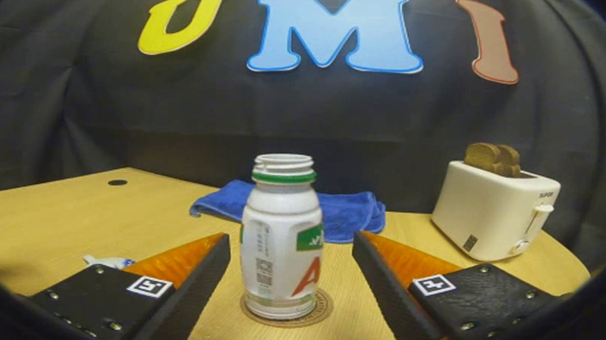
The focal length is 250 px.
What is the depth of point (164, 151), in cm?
61.4
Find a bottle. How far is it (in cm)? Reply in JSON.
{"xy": [281, 238], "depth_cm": 15.5}
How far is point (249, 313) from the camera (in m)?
0.18
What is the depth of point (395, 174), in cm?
46.2
